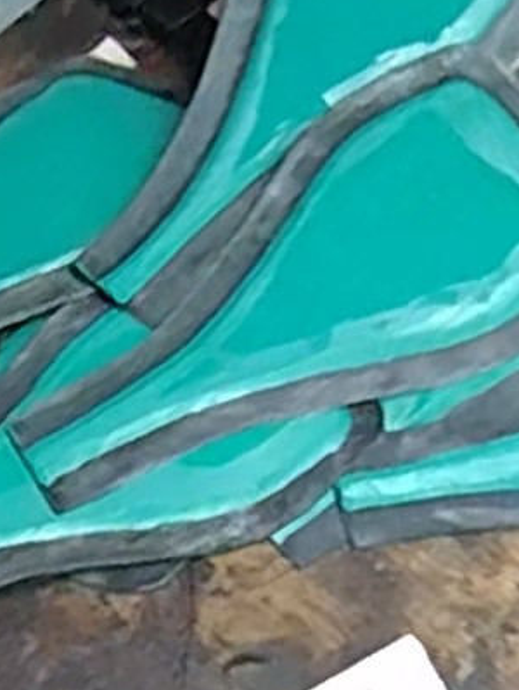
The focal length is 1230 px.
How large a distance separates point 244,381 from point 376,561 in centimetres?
7.3

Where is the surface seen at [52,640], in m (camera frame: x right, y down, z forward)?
(-0.063, 0.090, 0.366)

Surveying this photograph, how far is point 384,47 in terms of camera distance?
1.505 feet

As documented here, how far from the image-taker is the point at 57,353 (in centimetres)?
41.1

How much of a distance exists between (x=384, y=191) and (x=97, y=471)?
0.142m

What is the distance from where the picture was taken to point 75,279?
0.427m

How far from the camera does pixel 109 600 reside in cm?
37.6

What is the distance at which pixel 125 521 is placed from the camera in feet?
1.262

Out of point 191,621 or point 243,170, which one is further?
point 243,170

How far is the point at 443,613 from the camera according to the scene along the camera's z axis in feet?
1.291

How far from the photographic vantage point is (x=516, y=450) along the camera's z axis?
1.370 ft

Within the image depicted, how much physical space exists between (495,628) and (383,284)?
0.395 ft

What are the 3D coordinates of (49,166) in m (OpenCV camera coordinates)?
(-0.078, -0.066, 0.459)

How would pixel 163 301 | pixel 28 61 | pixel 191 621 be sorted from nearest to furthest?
1. pixel 191 621
2. pixel 163 301
3. pixel 28 61

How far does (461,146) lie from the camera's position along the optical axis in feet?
1.467

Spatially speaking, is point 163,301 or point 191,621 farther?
point 163,301

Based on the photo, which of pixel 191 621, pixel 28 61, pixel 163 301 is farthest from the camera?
pixel 28 61

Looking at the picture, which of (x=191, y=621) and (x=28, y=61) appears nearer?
(x=191, y=621)

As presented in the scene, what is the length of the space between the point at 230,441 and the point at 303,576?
0.050m

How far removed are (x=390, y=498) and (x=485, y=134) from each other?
0.133 m

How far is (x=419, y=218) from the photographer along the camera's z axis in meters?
0.440

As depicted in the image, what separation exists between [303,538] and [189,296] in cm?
9.2

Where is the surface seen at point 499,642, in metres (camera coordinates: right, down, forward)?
(0.075, 0.094, 0.391)
